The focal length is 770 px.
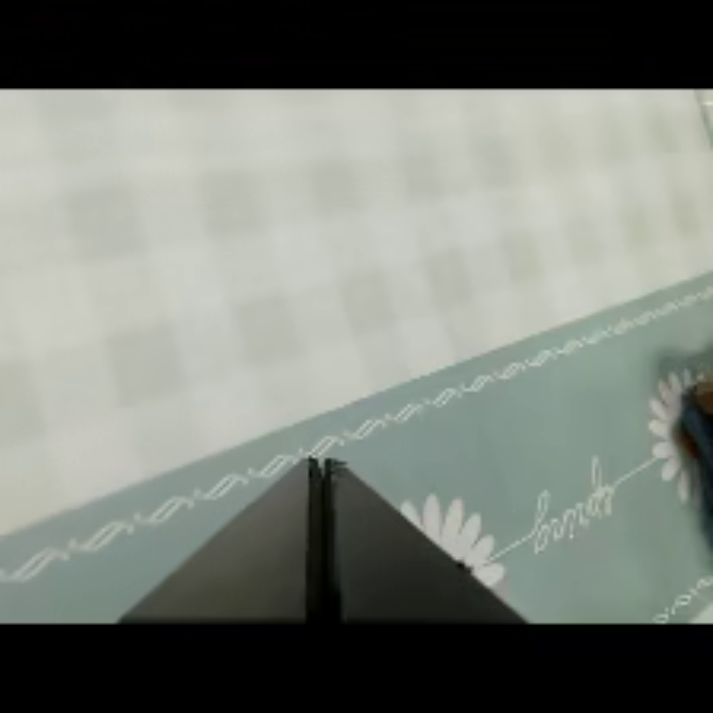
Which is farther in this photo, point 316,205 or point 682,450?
point 682,450

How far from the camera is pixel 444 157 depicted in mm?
558

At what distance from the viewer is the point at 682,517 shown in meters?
0.638

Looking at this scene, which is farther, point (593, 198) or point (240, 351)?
point (593, 198)

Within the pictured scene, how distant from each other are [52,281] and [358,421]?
19.9cm

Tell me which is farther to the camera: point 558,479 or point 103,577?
point 558,479

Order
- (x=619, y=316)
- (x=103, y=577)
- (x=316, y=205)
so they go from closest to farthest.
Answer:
1. (x=103, y=577)
2. (x=316, y=205)
3. (x=619, y=316)

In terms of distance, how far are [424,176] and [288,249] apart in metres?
0.133

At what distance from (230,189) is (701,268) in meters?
0.480

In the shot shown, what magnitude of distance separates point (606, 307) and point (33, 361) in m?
0.452

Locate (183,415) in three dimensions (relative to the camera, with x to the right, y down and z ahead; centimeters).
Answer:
(-8.2, 2.6, 42.1)

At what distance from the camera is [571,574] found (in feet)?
1.833

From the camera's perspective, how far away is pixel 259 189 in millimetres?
470

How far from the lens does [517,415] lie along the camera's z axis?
55.7 centimetres

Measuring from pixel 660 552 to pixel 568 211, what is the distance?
0.286 m

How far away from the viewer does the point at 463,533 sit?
51.2 cm

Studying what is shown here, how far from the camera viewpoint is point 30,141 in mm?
399

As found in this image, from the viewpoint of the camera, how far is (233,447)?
0.435 metres

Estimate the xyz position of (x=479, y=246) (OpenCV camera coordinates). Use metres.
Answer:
(0.108, -0.090, 0.563)

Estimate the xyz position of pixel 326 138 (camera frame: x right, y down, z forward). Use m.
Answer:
(-0.004, -0.152, 0.503)

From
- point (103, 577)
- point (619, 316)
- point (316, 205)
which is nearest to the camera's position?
point (103, 577)

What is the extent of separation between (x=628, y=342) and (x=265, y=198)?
0.343 meters

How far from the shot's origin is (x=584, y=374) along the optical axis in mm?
602
